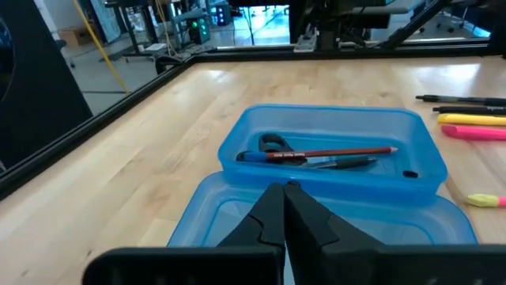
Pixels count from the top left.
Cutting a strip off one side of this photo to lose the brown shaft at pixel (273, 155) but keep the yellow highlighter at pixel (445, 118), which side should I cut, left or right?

Left.

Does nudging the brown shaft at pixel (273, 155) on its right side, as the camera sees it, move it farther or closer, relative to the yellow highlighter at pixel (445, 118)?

Farther.

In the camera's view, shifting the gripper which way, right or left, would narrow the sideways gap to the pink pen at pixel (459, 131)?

Right.

